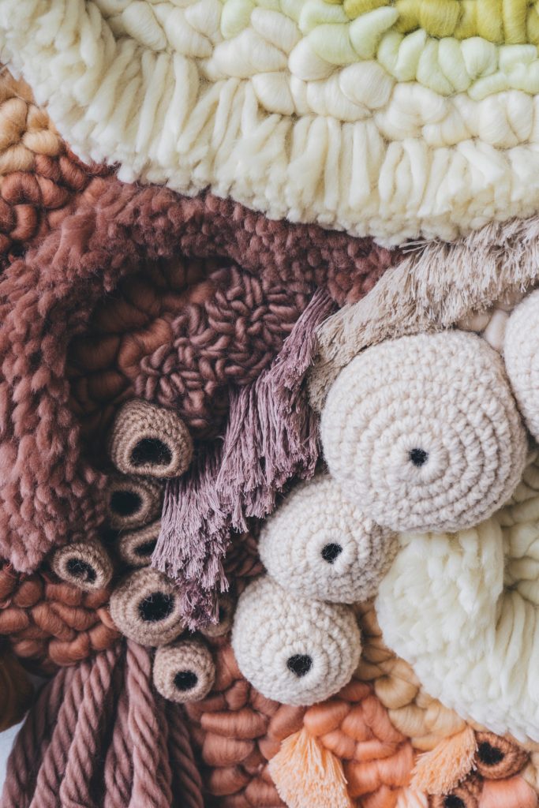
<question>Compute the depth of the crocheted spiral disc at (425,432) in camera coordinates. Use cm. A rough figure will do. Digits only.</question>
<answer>53</answer>
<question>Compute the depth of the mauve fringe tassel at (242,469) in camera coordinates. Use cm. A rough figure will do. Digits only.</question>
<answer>57</answer>
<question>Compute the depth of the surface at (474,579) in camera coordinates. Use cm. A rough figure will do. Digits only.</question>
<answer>56</answer>
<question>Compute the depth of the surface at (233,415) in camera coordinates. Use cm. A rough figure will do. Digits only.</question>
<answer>58</answer>
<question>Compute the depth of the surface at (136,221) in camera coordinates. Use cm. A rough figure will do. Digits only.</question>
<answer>54</answer>
